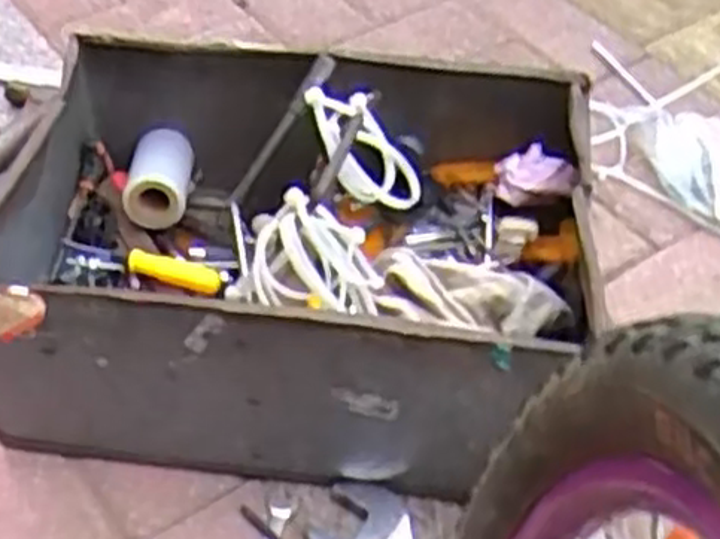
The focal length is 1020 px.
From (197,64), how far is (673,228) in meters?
0.425

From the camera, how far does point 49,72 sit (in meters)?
1.016

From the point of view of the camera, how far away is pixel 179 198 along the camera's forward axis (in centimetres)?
80.7

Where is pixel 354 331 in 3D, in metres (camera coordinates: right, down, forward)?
(-0.004, 0.036, 0.593)

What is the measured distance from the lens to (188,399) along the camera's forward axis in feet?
2.156

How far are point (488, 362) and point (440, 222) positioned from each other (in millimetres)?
231

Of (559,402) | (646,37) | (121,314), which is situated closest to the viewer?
(559,402)

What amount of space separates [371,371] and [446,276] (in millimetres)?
114

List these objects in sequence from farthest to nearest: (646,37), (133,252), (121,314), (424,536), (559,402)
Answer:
(646,37) > (133,252) > (424,536) > (121,314) > (559,402)

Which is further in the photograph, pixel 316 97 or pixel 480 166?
pixel 480 166

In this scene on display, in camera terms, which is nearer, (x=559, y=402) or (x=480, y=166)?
(x=559, y=402)

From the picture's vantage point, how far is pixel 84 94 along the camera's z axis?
80.1 cm

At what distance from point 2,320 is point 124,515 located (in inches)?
6.66

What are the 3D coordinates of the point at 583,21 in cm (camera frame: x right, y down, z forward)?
(23.2, -25.8, 106.8)

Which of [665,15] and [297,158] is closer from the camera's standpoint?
[297,158]

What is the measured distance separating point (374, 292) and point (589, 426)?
1.128 ft

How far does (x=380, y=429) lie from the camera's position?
66.7 centimetres

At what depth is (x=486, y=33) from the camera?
1.075 m

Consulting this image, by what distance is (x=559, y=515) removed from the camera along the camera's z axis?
407 mm

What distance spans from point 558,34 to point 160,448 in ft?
2.033

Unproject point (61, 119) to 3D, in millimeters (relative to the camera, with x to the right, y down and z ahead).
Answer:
(-237, -119, 801)

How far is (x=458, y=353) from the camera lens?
1.922 feet

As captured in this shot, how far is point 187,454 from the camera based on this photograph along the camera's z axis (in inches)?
27.75
